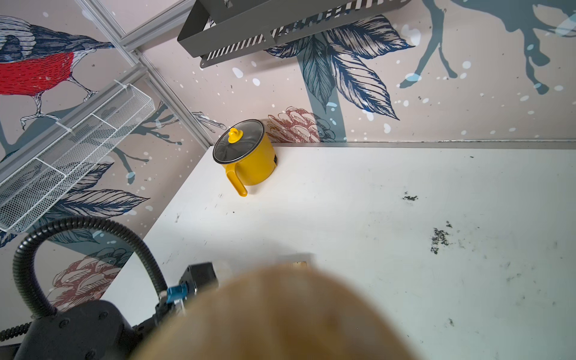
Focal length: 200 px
Prompt: please estimate depth for pixel (196, 188)
(in cm) A rough figure will do. Digits only.
Response: 75

Prompt: Which is the more distant of pixel (460, 33) and pixel (62, 58)?
Response: pixel (62, 58)

Prompt: Check if pixel (438, 187) is closer to camera than pixel (89, 33).
Response: Yes.

Prompt: Please give distance of pixel (460, 33) from pixel (89, 33). (in cm) A rough figure will do. Digits only.
Response: 93

Prompt: Looking at this photo, what's the depth of pixel (329, 127), in cm? A rough figure will do. Digits only.
Response: 62

Prompt: I want to know how far pixel (77, 97) is from pixel (329, 127). (in cm) A rough figure will do. Digits only.
Response: 75

Prompt: Pixel (77, 97) is how far from the camera, in cm? A rough figure will do. Digits only.
Response: 59

